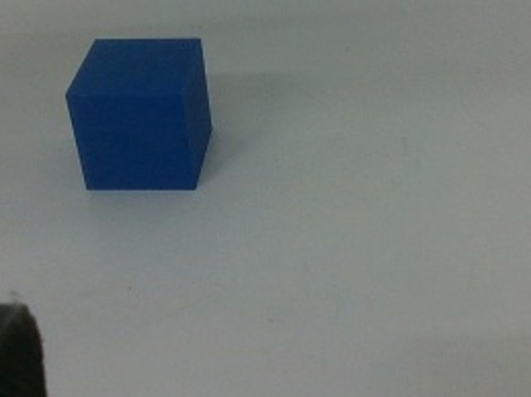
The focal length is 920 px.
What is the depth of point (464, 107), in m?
0.457
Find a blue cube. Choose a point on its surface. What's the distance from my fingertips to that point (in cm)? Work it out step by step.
Where the fingertips would meet: at (318, 383), depth ≈ 11.9 cm
Blue cube: at (136, 97), depth ≈ 38.3 cm
Forward = object depth - fingertip depth = 38.3 - 11.9 = 26.4 cm
Right of the fingertips ≈ -5.9 cm
Down from the fingertips ≈ -4.7 cm
Total distance = sqrt(forward^2 + right^2 + down^2) = sqrt(26.4^2 + (-5.9)^2 + (-4.7)^2) = 27.5 cm
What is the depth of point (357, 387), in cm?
31.2
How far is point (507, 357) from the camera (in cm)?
32.0
